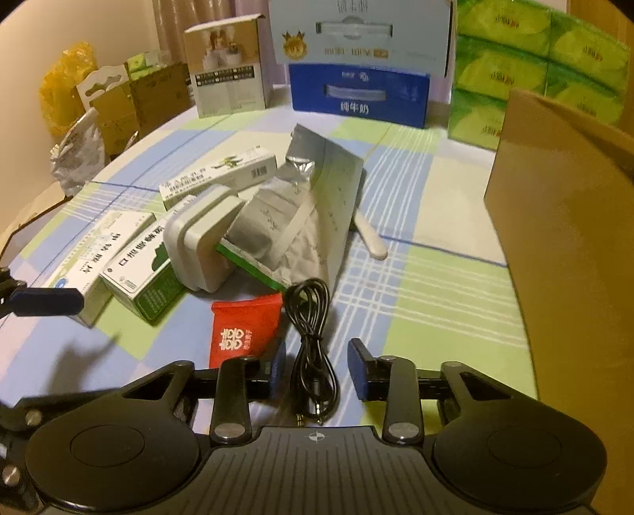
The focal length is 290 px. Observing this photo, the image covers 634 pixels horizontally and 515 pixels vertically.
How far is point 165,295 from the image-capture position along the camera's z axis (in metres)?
0.194

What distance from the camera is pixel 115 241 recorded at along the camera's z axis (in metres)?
0.218

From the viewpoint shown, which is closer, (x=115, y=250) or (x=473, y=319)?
(x=473, y=319)

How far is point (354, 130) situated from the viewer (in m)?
0.383

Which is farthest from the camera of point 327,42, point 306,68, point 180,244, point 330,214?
point 306,68

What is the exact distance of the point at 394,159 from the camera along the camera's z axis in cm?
32.2

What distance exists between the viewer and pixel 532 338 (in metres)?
0.155

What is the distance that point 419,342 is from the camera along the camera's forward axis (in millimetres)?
173

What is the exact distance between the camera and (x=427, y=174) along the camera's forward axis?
300 mm

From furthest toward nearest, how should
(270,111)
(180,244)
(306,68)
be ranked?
(270,111) → (306,68) → (180,244)

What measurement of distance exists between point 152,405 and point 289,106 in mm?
530

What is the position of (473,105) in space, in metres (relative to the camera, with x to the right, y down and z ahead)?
(0.213, -0.228, 0.312)

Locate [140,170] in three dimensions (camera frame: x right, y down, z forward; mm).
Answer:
(-255, -150, 357)

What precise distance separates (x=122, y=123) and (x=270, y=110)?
839 millimetres

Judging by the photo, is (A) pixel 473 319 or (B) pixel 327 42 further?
(B) pixel 327 42

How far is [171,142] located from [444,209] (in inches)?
16.47

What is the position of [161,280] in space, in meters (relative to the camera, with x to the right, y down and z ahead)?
(-0.107, 0.005, 0.186)

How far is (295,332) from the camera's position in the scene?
0.597 ft

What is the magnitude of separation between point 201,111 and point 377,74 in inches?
12.58

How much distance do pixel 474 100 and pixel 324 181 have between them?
0.280 metres

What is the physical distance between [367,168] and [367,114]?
0.528ft

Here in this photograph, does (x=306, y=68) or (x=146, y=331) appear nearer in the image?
(x=146, y=331)

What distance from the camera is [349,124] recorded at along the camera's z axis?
1.308 ft
